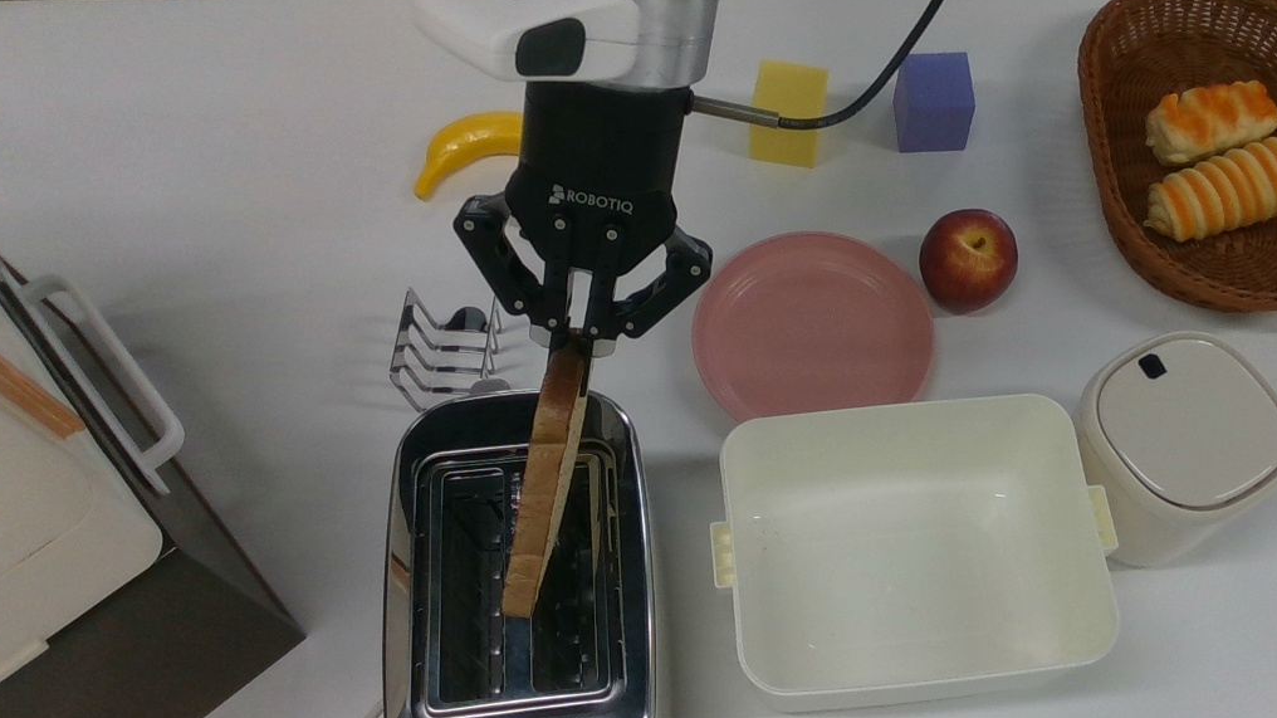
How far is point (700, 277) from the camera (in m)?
0.566
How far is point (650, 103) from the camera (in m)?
0.504
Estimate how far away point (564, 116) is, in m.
0.499
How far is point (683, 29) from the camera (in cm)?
48.3
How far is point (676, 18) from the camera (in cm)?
47.7
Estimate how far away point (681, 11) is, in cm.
47.7
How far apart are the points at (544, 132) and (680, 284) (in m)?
0.103
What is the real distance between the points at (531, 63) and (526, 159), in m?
0.080
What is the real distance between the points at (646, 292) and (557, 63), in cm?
15.7
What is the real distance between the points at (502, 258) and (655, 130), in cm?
11.0
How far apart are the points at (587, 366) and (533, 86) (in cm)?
15.2
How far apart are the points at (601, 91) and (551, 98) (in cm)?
2.4
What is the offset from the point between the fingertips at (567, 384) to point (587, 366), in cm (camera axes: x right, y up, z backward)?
1.4, 0.9, 1.8
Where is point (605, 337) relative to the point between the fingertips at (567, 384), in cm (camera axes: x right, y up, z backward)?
2.5, 2.4, 2.9
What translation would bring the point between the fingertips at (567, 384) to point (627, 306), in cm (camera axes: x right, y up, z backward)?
3.6, 4.1, 2.5
